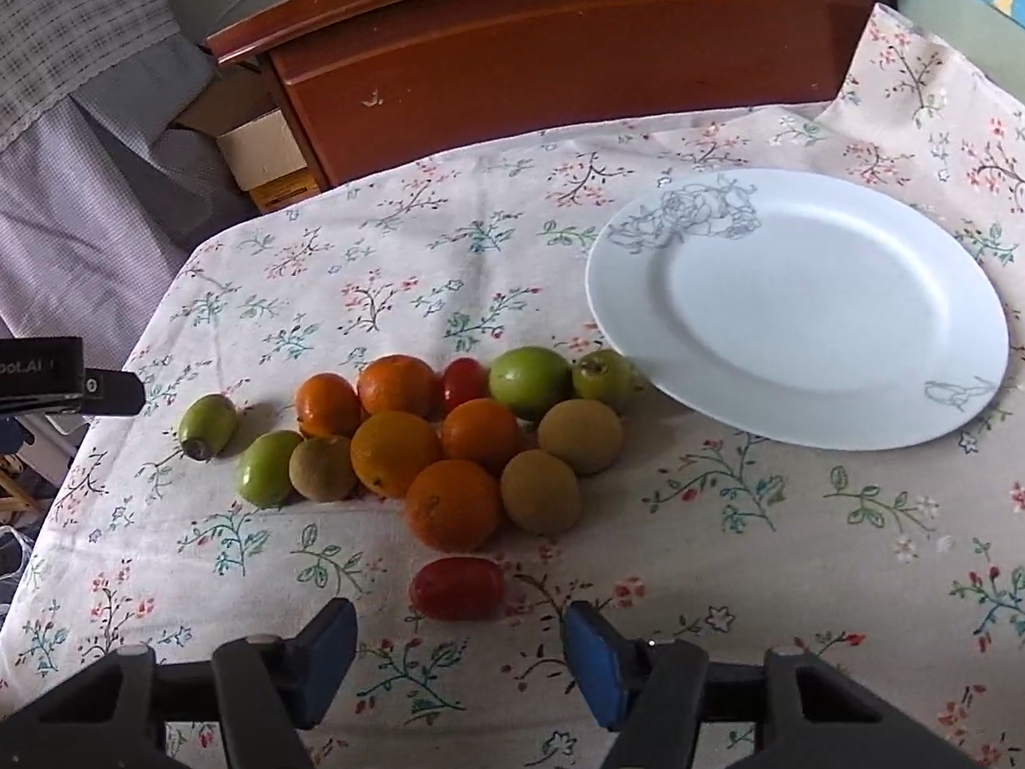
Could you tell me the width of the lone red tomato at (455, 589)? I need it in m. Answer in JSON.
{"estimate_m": 0.021}
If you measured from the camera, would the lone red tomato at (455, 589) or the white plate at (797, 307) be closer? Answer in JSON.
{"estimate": "lone red tomato"}
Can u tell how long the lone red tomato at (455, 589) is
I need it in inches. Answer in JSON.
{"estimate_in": 1.3}
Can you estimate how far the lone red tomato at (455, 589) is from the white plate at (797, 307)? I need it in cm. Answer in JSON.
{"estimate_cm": 19.1}
